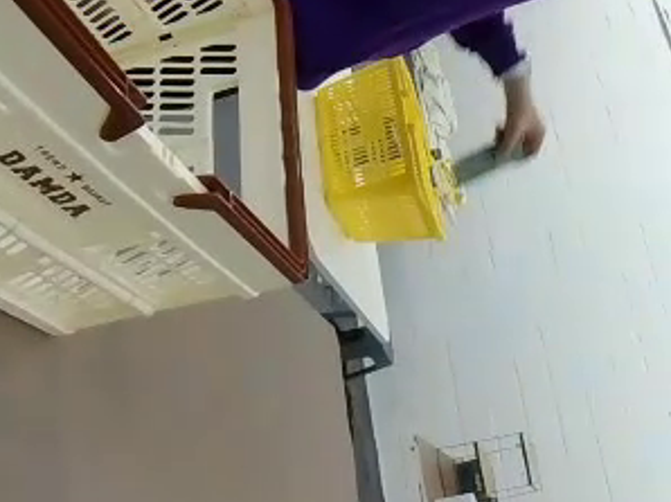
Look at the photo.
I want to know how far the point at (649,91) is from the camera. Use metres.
4.393
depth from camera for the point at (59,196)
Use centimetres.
41.5
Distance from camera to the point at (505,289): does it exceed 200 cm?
Yes
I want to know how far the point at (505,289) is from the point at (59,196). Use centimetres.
414.4
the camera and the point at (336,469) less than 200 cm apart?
Yes
